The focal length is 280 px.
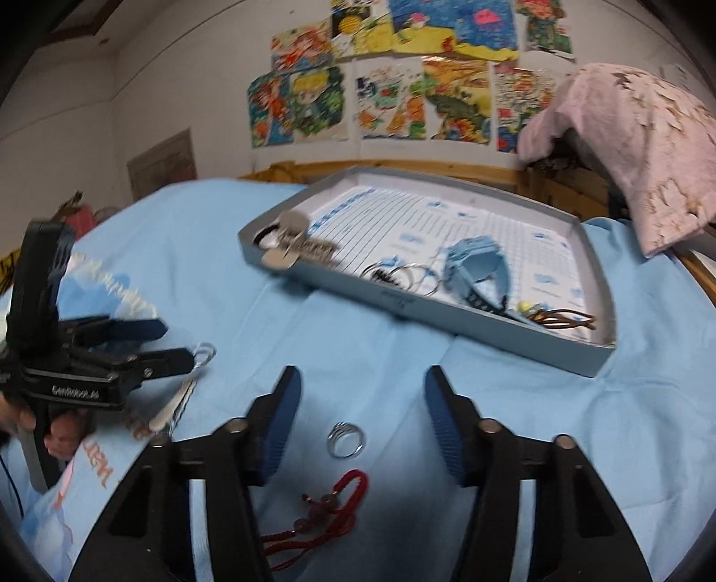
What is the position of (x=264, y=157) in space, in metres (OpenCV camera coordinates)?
(-0.462, -0.698, 1.144)

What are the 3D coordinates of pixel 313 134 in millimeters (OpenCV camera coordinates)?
(-203, -729, 1024)

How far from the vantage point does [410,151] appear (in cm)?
96.4

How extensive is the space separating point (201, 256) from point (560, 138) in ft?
2.622

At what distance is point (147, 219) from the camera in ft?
0.999

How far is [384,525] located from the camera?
8.8cm

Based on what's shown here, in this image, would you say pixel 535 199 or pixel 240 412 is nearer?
pixel 240 412

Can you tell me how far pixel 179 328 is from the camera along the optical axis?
0.213 metres

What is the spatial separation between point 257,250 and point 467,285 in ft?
0.612

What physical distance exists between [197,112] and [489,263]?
169.6 centimetres

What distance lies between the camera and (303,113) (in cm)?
97.7

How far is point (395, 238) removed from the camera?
0.933 feet

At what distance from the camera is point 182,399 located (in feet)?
0.508

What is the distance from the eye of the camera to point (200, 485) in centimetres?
10.3

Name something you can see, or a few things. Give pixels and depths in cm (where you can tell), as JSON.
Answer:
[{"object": "red cord bracelet", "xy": [330, 500]}, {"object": "grey tray", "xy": [447, 314], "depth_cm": 17.8}, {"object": "blue watch", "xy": [481, 273], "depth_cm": 21.0}, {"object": "small silver ring", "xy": [343, 442]}]

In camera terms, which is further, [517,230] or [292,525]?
[517,230]

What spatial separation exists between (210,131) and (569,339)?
167.8 centimetres

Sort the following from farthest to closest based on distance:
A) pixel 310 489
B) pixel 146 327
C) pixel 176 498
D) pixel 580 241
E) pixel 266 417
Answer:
pixel 580 241, pixel 146 327, pixel 310 489, pixel 266 417, pixel 176 498
